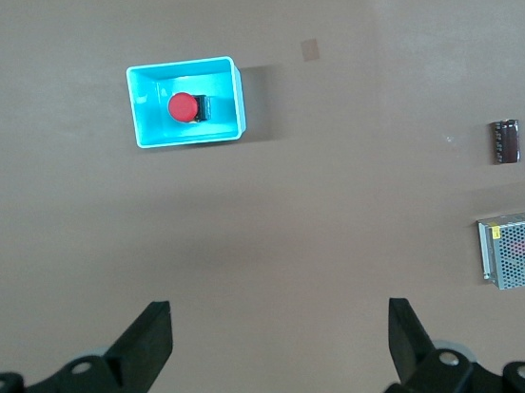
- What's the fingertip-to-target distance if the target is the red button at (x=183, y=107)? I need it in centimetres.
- 37.5 centimetres.
